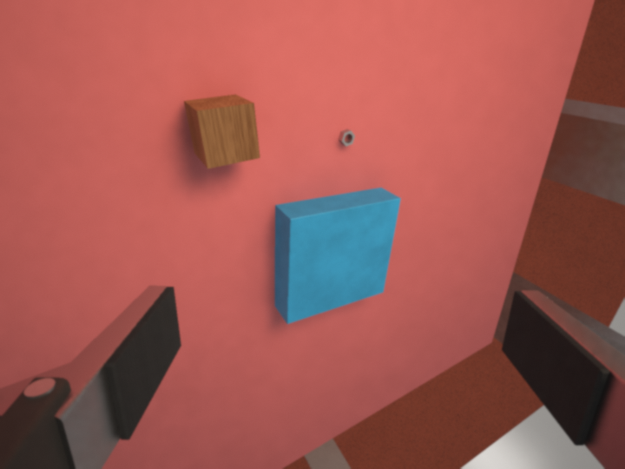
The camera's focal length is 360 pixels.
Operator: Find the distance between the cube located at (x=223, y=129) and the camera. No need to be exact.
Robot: around 303 millimetres
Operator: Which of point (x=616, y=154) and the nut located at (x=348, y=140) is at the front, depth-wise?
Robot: the nut located at (x=348, y=140)
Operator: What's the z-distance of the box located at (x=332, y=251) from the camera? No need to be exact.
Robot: around 438 millimetres
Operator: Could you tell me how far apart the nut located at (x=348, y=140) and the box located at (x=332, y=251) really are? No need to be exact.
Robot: around 132 millimetres
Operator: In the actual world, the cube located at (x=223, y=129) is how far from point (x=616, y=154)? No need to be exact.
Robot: around 1485 millimetres
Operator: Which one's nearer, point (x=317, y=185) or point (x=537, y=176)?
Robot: point (x=317, y=185)
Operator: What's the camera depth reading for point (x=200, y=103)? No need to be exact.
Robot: around 309 millimetres
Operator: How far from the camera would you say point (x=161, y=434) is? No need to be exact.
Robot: around 494 millimetres
